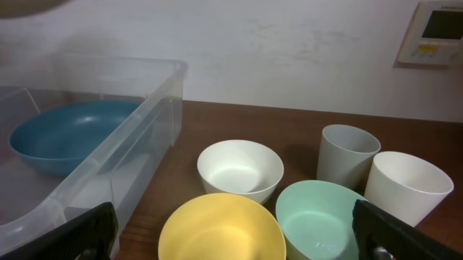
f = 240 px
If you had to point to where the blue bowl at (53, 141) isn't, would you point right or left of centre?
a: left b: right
b
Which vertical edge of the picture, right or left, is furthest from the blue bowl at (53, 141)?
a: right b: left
a
